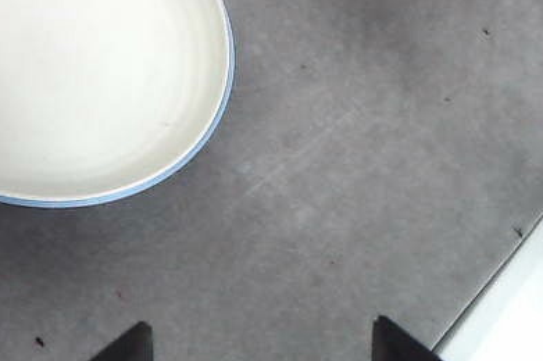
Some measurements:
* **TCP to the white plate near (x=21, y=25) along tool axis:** 9.4in
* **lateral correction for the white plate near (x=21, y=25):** left
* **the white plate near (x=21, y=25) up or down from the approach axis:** up
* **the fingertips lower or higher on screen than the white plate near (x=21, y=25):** lower
